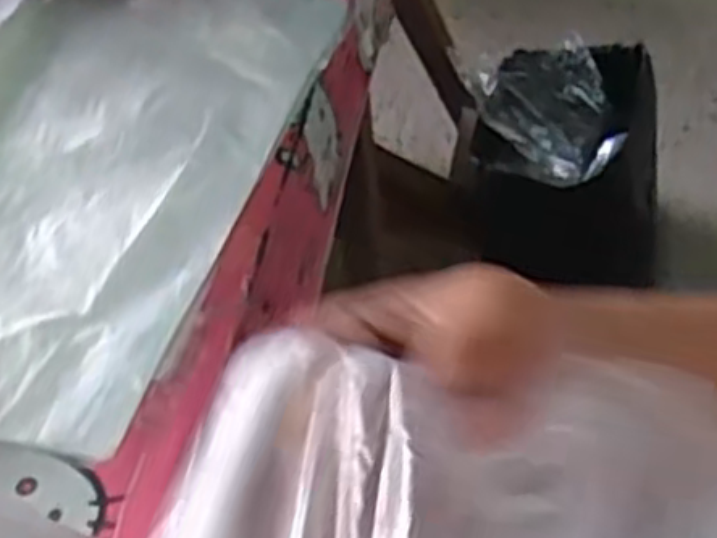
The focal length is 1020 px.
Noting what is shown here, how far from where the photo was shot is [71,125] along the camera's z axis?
0.578 m

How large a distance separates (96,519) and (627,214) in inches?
40.47

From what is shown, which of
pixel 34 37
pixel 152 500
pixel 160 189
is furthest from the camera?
pixel 34 37

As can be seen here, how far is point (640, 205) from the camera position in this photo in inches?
50.45

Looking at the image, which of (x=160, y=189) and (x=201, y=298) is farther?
(x=160, y=189)

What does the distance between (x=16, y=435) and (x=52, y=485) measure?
1.09 inches

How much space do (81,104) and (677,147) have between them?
1253 millimetres

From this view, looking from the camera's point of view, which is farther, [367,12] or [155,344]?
[367,12]

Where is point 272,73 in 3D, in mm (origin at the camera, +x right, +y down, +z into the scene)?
(-46, -111, 585)

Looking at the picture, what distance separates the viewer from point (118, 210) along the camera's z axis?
0.537 metres

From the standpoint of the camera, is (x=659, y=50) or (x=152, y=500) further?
(x=659, y=50)

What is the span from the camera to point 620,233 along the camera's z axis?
1388 millimetres

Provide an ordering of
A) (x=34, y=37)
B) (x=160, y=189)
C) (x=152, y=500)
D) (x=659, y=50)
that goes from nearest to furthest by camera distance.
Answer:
(x=152, y=500), (x=160, y=189), (x=34, y=37), (x=659, y=50)

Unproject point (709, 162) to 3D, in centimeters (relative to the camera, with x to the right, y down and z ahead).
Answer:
(57.3, -17.2, 158.9)

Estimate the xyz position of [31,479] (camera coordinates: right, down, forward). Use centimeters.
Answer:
(-12.5, 8.1, 45.3)

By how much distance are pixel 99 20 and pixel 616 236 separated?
92.2 cm

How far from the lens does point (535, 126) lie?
124.9 cm

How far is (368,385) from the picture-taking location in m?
0.206

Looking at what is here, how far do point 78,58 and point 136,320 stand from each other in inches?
7.93

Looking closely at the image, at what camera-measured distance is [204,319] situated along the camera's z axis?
0.481 m

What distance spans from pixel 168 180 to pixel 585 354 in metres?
0.351

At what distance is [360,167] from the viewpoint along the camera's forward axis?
129.0 cm

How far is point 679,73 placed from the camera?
5.837 feet
